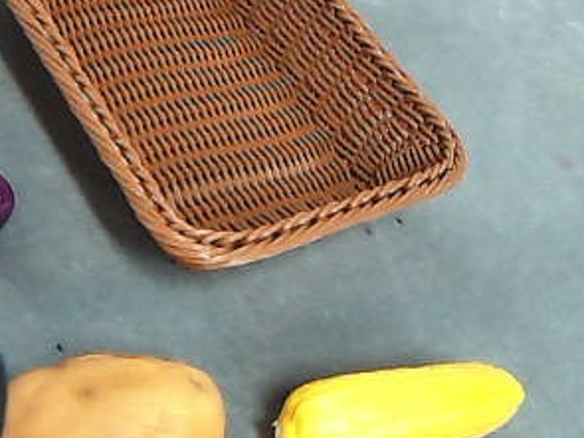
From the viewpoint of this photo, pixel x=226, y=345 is 17.7 inches away.
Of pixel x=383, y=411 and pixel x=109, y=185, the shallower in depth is pixel x=383, y=411.
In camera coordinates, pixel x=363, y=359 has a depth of 18.6 inches.
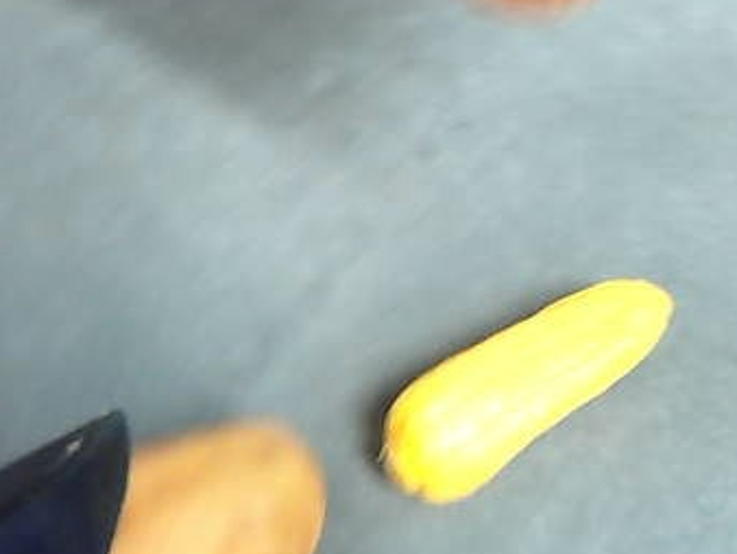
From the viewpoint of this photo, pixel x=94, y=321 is 15.4 inches away.
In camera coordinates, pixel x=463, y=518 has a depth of 14.4 inches.
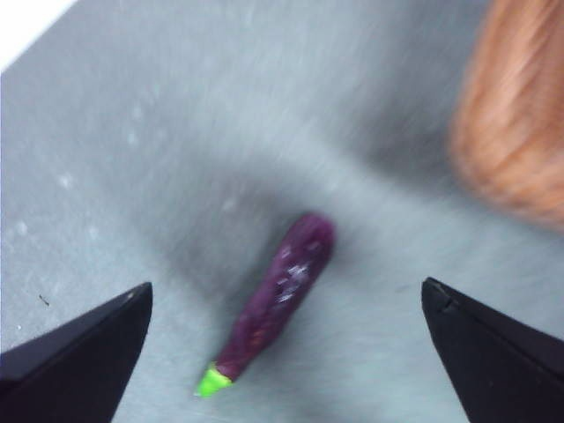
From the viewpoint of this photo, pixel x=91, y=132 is 17.9 inches away.
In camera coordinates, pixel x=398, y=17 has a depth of 16.2 inches.
